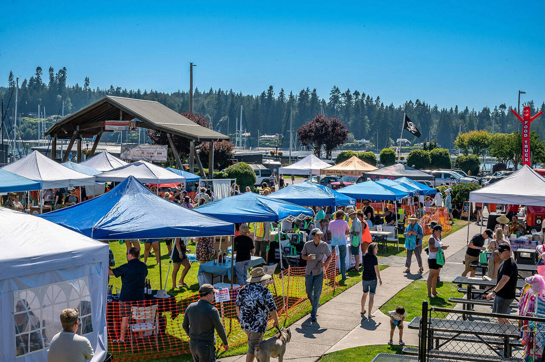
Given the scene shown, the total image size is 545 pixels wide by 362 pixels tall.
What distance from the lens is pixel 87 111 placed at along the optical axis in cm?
2883

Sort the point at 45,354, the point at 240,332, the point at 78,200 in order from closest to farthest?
the point at 45,354
the point at 240,332
the point at 78,200

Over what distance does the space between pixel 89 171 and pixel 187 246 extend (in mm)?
9066

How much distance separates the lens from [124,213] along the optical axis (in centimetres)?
863

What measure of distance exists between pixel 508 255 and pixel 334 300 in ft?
13.6

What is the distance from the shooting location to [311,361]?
7516 millimetres

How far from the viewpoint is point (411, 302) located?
10727 millimetres

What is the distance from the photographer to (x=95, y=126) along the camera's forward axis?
29.9 meters

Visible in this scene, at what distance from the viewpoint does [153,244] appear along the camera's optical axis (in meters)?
13.8

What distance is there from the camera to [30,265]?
5.80 m

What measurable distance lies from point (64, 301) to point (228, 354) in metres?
2.78

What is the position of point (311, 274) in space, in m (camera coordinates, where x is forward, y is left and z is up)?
(9.30, -0.75, -1.79)

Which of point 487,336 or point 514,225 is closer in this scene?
point 487,336

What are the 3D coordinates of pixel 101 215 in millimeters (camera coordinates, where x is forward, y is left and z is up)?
(8500, 2978, -601)

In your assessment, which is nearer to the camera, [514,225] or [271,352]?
[271,352]

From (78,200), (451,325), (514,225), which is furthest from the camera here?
(78,200)

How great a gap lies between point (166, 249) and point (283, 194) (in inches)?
183

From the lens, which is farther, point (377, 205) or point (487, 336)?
point (377, 205)

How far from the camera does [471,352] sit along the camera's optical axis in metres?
7.78

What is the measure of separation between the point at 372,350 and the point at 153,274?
704 centimetres

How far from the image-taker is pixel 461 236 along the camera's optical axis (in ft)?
67.4

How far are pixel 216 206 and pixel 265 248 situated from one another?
2.90m

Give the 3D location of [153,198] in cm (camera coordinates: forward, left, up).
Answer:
(940, 228, -33)
